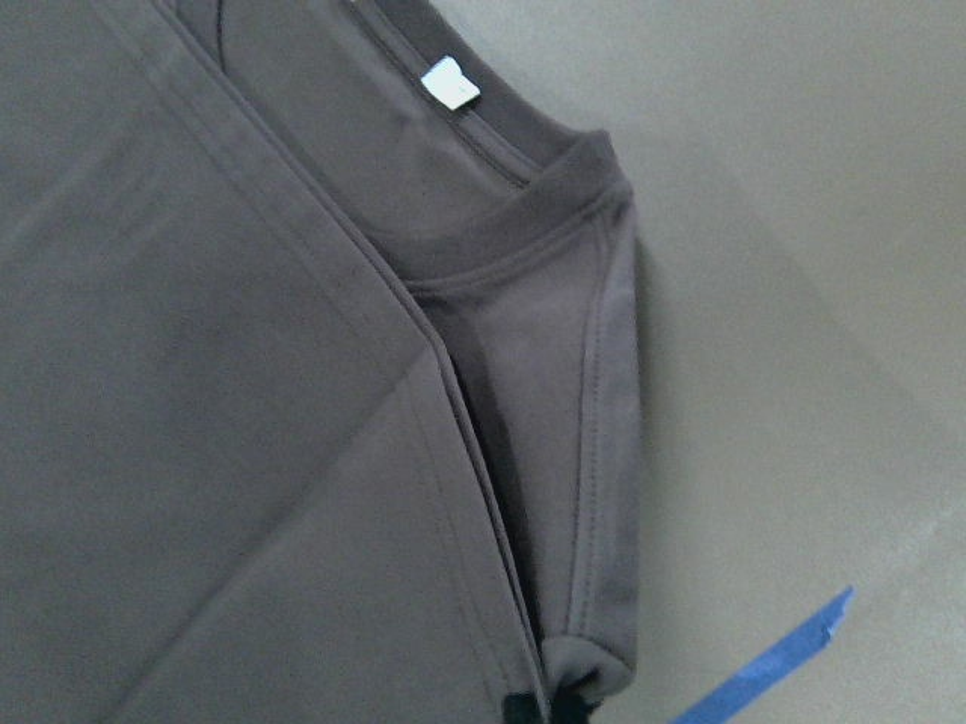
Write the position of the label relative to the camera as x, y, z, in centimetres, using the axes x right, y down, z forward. (-1.3, -9.7, 24.2)
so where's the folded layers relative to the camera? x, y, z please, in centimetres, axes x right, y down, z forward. (-10.0, 0.8, 27.0)
